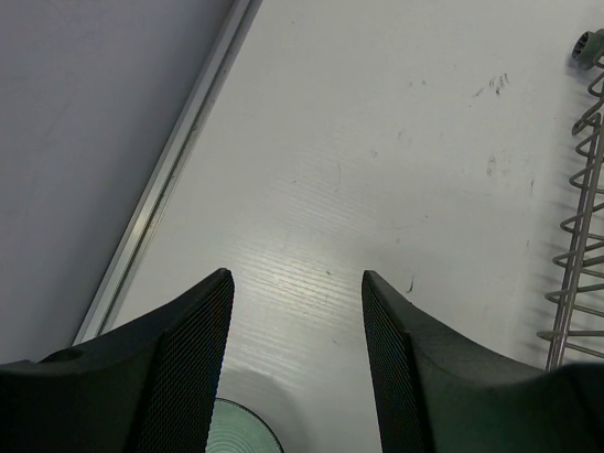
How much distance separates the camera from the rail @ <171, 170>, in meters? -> Its depth is about 0.407 m.
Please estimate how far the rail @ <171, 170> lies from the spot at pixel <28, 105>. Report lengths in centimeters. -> Around 15.4 cm, point to point.
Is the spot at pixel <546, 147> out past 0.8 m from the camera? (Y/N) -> N
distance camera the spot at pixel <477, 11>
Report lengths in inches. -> Approximately 16.9 in.
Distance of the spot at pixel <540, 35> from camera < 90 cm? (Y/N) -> Y
